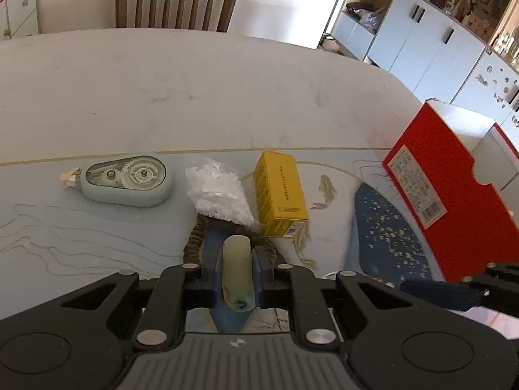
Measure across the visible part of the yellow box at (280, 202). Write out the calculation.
True size ≈ 7.7 cm
Edge pixels: (273, 151), (286, 238)
Size in the image = sqrt((286 - 273)^2 + (238 - 151)^2) = 88 px
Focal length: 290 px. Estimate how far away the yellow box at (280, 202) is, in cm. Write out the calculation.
Depth = focal length * true size / size in the image = 290 * 7.7 / 88 = 25.4 cm
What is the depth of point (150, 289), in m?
0.094
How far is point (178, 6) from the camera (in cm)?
92.8
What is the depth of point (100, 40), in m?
0.385
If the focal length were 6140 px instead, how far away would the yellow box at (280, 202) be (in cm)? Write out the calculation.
Depth = focal length * true size / size in the image = 6140 * 7.7 / 88 = 537.2 cm
